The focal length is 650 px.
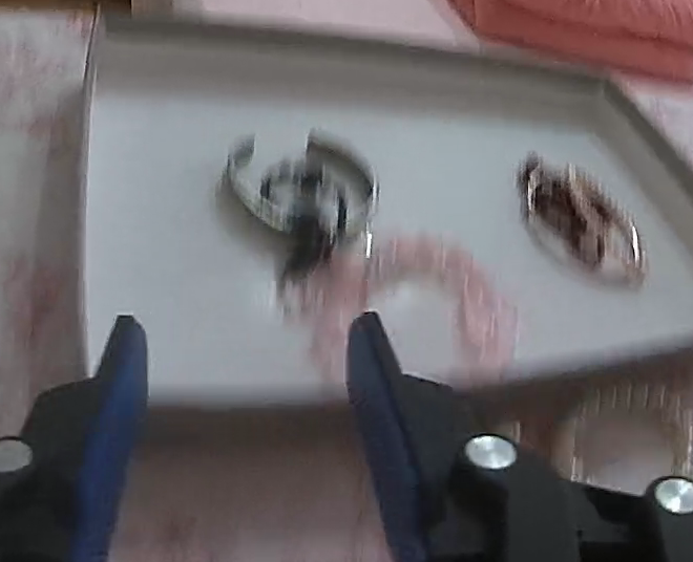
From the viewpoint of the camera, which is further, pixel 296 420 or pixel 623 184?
pixel 623 184

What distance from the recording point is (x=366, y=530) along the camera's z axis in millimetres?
188

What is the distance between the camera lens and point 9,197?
22.7 cm

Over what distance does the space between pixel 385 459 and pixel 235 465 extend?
0.357ft

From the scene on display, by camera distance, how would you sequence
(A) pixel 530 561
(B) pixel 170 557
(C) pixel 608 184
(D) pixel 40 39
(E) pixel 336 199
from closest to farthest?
(A) pixel 530 561 < (B) pixel 170 557 < (E) pixel 336 199 < (D) pixel 40 39 < (C) pixel 608 184

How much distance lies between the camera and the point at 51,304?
0.669ft

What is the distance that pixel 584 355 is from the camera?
0.263m

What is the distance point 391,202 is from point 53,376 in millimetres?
167

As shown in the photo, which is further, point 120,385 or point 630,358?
point 630,358

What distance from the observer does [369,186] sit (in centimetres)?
28.3

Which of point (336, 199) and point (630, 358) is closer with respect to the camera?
point (630, 358)

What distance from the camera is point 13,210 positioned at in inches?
8.81

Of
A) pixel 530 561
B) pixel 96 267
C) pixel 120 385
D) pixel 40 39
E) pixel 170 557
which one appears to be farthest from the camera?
pixel 40 39

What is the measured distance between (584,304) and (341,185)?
4.93 inches

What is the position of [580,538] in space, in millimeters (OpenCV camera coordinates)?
(30, 33, 73)

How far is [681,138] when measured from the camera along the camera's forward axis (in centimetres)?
45.2

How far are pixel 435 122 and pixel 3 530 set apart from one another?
0.320 metres

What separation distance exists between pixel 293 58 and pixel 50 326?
195mm

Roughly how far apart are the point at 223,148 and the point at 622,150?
0.258m

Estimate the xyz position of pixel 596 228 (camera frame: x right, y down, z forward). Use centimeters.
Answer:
(12.6, -2.3, 30.6)

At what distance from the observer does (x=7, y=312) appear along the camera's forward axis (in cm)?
19.6

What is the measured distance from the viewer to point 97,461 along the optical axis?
0.077 metres

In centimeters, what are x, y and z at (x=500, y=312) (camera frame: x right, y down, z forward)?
(6.3, 1.4, 26.1)
